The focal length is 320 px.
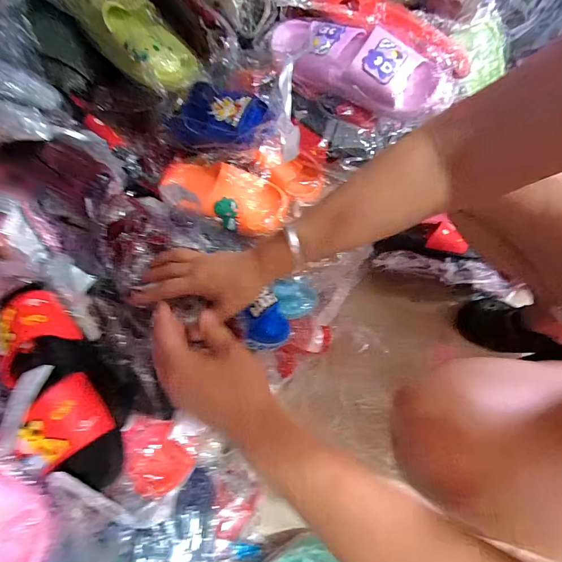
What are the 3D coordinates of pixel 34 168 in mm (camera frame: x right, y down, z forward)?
(-354, -161, 462)

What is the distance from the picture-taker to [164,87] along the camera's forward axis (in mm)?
515

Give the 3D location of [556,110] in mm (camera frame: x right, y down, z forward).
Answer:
(192, -119, 225)

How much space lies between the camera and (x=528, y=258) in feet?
1.466

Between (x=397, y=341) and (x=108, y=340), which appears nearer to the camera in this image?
(x=108, y=340)

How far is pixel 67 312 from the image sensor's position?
1.271 ft

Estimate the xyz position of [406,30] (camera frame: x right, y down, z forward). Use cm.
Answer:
(18.8, -37.6, 48.4)

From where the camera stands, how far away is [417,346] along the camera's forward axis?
0.656 m

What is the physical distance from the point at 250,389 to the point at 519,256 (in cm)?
43.4

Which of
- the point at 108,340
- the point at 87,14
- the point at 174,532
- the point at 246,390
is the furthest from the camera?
the point at 87,14

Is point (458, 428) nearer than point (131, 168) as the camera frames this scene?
Yes

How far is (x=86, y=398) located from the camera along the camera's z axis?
13.18 inches

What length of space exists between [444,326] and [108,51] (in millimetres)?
801

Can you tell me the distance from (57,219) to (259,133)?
32.7 centimetres

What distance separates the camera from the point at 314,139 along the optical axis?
17.81 inches

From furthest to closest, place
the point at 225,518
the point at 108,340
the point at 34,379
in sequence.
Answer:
1. the point at 225,518
2. the point at 108,340
3. the point at 34,379

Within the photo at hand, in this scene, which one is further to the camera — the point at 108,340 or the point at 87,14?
the point at 87,14

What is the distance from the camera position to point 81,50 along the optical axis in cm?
53.7

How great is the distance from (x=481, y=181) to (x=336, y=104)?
1.054ft

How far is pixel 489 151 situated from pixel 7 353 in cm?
51.5

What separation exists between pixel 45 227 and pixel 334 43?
497 millimetres

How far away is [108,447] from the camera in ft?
1.230

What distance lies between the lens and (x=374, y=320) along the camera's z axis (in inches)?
27.08
